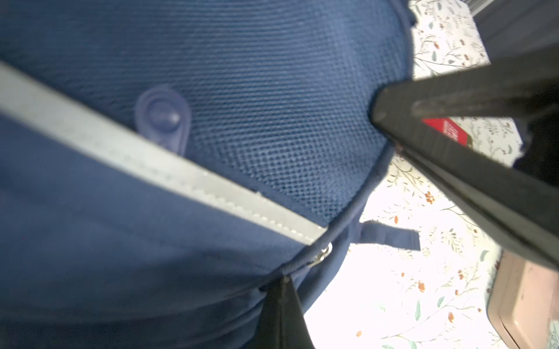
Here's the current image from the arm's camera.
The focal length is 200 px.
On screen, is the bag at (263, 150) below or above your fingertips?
Above.
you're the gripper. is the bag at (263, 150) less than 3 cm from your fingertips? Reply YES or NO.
NO.
